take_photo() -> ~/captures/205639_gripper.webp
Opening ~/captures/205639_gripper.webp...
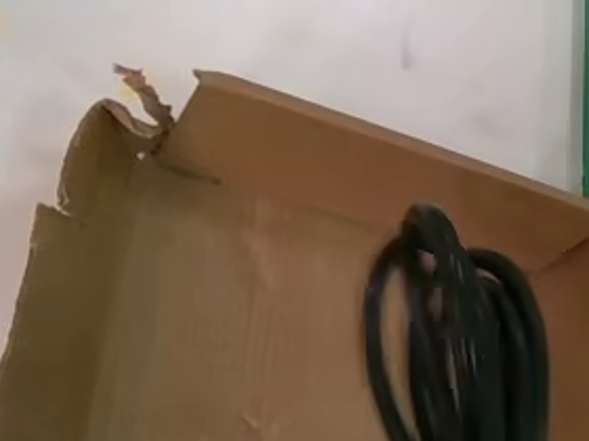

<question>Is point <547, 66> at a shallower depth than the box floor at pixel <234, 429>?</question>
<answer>no</answer>
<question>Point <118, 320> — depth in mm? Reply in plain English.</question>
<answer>Along the camera's viewing axis, point <118, 320> is 283 mm out.</answer>
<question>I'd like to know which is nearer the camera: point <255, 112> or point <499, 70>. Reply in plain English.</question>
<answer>Of point <255, 112> and point <499, 70>, the shallower in depth is point <255, 112>.</answer>
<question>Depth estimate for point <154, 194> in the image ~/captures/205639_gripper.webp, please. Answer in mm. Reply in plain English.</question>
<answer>The depth at point <154, 194> in the image ~/captures/205639_gripper.webp is 303 mm.</answer>
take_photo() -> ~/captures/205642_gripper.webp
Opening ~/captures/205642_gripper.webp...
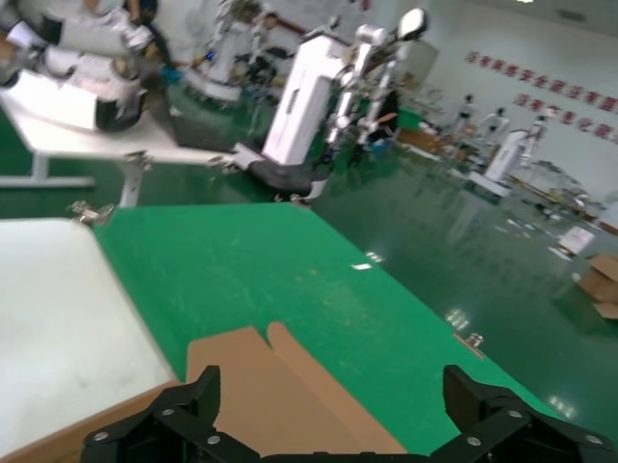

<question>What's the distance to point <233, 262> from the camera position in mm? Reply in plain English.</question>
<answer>The distance between the lens and point <233, 262> is 756 mm.</answer>
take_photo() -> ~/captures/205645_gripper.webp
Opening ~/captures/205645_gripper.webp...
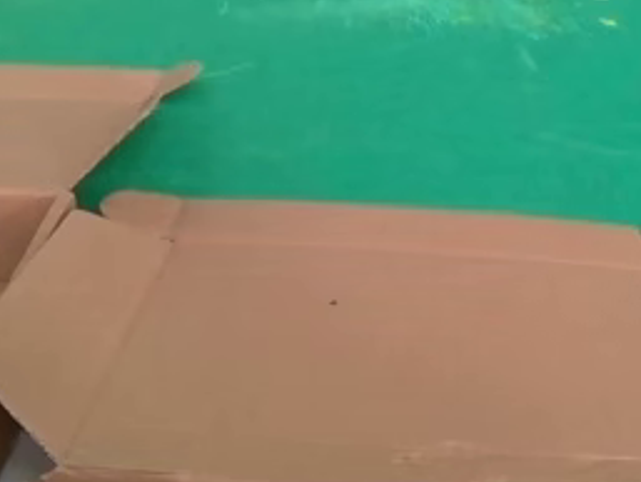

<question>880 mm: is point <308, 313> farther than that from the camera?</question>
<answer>no</answer>
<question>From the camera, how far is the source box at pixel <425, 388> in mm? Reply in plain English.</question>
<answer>Along the camera's viewing axis, the source box at pixel <425, 388> is 359 mm out.</answer>
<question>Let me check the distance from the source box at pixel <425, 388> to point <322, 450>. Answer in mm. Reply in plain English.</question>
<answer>The distance separating the source box at pixel <425, 388> and point <322, 450> is roughly 51 mm.</answer>
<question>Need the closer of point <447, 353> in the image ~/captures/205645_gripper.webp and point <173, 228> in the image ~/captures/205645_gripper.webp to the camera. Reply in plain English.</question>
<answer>Of point <447, 353> in the image ~/captures/205645_gripper.webp and point <173, 228> in the image ~/captures/205645_gripper.webp, the lower depth value goes to point <447, 353> in the image ~/captures/205645_gripper.webp.</answer>
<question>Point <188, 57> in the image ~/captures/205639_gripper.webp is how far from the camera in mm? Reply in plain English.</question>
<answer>Looking through the camera, point <188, 57> in the image ~/captures/205639_gripper.webp is about 333 mm away.</answer>
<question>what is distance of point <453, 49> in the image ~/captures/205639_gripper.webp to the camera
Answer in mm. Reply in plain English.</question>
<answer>From where the picture was taken, point <453, 49> in the image ~/captures/205639_gripper.webp is about 392 mm away.</answer>
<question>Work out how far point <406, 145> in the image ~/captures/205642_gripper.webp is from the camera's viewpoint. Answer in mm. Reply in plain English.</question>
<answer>Relative to the camera, point <406, 145> in the image ~/captures/205642_gripper.webp sits at a depth of 6664 mm.</answer>
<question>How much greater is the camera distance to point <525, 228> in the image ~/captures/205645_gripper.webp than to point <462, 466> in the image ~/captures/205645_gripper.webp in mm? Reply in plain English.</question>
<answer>Point <525, 228> in the image ~/captures/205645_gripper.webp is more remote from the camera than point <462, 466> in the image ~/captures/205645_gripper.webp by 156 mm.</answer>
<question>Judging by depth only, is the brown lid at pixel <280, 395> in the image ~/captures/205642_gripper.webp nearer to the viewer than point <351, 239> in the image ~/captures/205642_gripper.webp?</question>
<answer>yes</answer>
